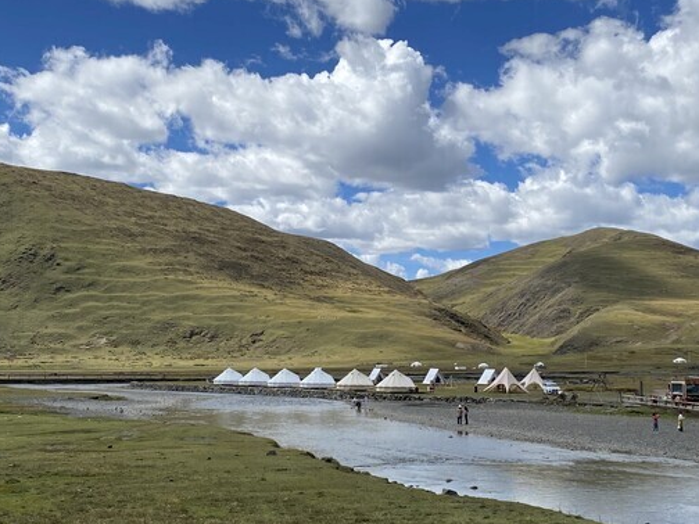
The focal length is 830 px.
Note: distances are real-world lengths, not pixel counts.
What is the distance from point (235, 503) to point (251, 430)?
38.4 m

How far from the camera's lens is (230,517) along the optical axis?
80.3ft

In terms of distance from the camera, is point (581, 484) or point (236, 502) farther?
point (581, 484)

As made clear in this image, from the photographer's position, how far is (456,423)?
75029 millimetres

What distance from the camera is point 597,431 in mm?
64885

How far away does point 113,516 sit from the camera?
79.3 feet

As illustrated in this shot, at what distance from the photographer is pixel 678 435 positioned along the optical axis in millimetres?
60655

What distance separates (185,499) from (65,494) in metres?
4.26

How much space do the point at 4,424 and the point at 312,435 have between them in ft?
72.5

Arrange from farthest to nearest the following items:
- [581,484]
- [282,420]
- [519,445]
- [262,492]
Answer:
[282,420], [519,445], [581,484], [262,492]

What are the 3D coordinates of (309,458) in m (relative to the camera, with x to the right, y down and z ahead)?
(-2.01, 10.16, 42.62)

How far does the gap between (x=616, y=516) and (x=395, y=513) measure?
933 centimetres

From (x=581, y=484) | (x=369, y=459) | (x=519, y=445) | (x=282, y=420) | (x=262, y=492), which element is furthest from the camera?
(x=282, y=420)

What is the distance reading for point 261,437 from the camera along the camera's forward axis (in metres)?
55.8

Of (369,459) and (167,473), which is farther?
(369,459)

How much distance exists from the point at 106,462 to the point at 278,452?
9.62 metres

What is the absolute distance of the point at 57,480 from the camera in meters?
31.9

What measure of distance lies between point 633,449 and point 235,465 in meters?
29.2

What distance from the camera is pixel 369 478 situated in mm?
35693

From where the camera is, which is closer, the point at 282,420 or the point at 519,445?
the point at 519,445

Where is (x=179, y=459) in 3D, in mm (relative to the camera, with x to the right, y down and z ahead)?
(-7948, 9347, 39233)

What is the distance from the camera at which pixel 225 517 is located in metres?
24.5

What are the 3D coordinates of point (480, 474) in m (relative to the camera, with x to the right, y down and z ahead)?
(6.73, 10.95, 41.87)
